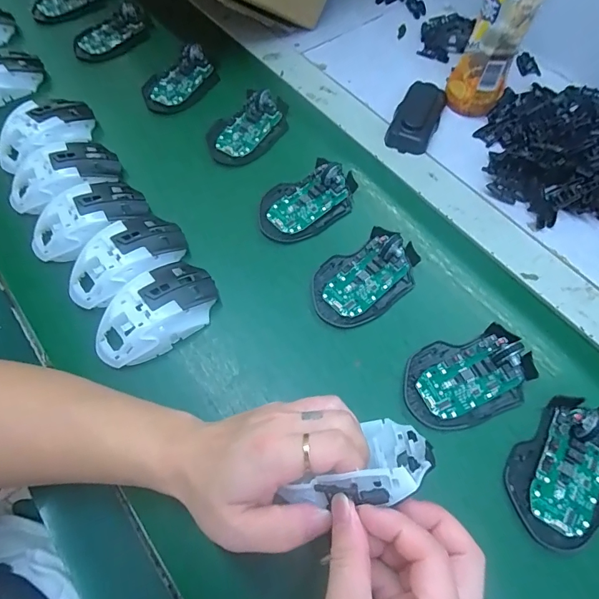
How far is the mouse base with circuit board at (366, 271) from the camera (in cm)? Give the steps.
Endpoints: (316, 313), (413, 246)
Physical size: about 11.5 cm
Size in the image = sqrt((413 - 316)^2 + (313 - 246)^2) = 118 px
Focal length: about 420 px
Depth = focal length * physical size / size in the image = 420 * 11.5 / 118 = 40.9 cm
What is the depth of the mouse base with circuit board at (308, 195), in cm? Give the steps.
Endpoints: (262, 232), (352, 174)
Physical size: about 11.6 cm
Size in the image = sqrt((352 - 262)^2 + (232 - 174)^2) = 107 px
Depth = focal length * physical size / size in the image = 420 * 11.6 / 107 = 45.5 cm
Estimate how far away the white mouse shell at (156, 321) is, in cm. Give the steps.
Endpoints: (96, 353), (211, 277)
Physical size: about 12.7 cm
Size in the image = sqrt((211 - 96)^2 + (353 - 277)^2) = 138 px
Depth = focal length * physical size / size in the image = 420 * 12.7 / 138 = 38.7 cm
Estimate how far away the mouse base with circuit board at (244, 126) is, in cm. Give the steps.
Endpoints: (215, 161), (280, 98)
Physical size: about 10.8 cm
Size in the image = sqrt((280 - 215)^2 + (161 - 98)^2) = 91 px
Depth = focal length * physical size / size in the image = 420 * 10.8 / 91 = 49.8 cm
